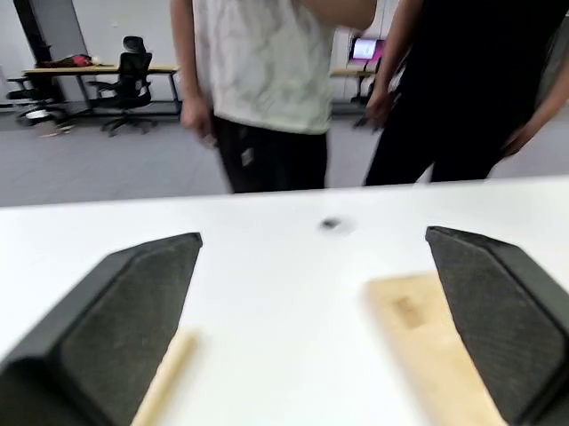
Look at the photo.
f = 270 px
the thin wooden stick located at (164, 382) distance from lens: 25.8 centimeters
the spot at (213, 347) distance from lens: 29.2 centimeters
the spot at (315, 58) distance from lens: 64.4 centimeters
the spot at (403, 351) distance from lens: 29.3 centimeters
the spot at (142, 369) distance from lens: 6.5 centimeters
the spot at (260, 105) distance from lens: 68.5 centimeters
